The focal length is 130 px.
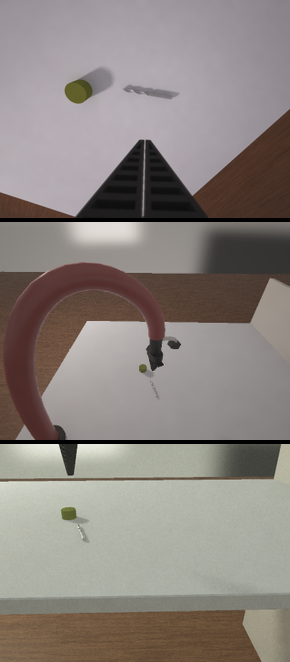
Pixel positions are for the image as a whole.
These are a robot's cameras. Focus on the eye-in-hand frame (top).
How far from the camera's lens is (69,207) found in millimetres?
383

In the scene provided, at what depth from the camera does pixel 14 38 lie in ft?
0.66

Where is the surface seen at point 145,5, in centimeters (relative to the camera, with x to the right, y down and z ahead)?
(0.0, -14.0, 17.4)

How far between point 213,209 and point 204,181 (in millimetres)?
1842

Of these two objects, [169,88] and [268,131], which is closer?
[169,88]

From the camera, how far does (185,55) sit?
19.7 centimetres

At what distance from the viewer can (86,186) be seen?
13.30 inches

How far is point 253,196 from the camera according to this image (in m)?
1.48

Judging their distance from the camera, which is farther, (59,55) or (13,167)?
(13,167)

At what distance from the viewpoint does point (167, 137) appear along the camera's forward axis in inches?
10.28

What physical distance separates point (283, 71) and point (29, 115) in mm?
452

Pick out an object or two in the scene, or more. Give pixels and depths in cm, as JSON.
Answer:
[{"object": "cylinder", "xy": [78, 91], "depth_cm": 20.6}]

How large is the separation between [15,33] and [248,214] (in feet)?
8.23

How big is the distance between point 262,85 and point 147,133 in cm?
21.2

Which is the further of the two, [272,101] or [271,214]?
[271,214]

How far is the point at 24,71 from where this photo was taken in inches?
8.69

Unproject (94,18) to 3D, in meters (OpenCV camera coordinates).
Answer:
(-0.072, -0.128, 0.184)

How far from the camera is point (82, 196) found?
1.172ft
